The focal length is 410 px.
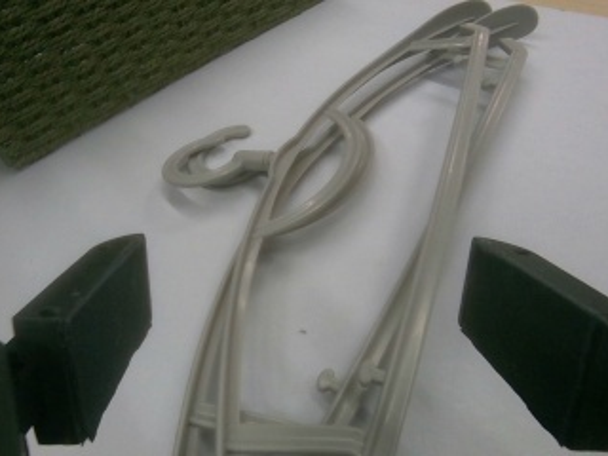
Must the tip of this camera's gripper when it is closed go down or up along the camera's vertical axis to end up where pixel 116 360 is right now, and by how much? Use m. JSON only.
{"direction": "down", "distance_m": 0.019}

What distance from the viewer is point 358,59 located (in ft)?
1.189

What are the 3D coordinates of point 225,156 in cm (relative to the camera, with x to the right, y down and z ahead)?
(-5.8, -5.2, 30.1)

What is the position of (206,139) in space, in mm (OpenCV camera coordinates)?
(-75, -67, 309)

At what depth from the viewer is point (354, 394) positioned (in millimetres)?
178

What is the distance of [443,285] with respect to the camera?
212mm

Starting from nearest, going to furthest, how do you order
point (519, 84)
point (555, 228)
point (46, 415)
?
point (46, 415)
point (555, 228)
point (519, 84)

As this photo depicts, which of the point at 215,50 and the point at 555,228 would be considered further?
the point at 215,50

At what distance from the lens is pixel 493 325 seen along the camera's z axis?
9.2cm

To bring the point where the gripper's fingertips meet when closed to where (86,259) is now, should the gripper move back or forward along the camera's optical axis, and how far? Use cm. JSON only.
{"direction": "back", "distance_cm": 3.1}

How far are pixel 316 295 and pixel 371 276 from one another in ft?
0.100

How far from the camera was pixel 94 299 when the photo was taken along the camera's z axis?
2.74 inches

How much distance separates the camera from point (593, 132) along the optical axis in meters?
0.270

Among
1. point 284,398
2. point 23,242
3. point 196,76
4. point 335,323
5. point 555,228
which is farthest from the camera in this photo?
point 196,76

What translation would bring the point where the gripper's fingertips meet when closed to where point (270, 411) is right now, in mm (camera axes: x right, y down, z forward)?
(-14, 74, 68)

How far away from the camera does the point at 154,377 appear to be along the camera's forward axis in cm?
19.6

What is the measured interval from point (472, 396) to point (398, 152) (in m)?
0.157

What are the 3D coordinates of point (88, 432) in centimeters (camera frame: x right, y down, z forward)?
(-3.6, 3.5, 6.7)

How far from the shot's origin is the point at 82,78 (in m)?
0.317

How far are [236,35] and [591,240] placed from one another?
338 mm

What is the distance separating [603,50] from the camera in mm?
326

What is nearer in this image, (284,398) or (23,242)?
(284,398)

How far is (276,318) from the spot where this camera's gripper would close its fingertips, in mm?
106

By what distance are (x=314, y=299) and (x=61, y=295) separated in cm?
15.6

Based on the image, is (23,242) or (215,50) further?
(215,50)

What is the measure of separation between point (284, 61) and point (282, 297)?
0.814 ft

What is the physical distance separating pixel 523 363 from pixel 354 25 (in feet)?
1.287
